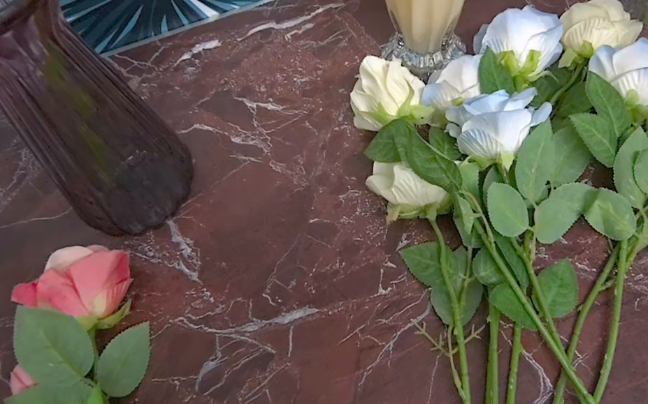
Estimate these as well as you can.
the spot at (545,72) distance from viewpoint	17.0 inches.
spatial distance the spot at (214,62) to the spot at (548,198)	15.0 inches.
the spot at (523,338) depth	13.5 inches.
the spot at (76,261) z distance from camera	14.8 inches.
distance from camera to the spot at (345,111)	18.9 inches.
the spot at (214,62) distance to camera	21.4 inches.
the spot at (257,321) camera range	15.3 inches.
depth reading for the spot at (548,198)	14.7 inches.
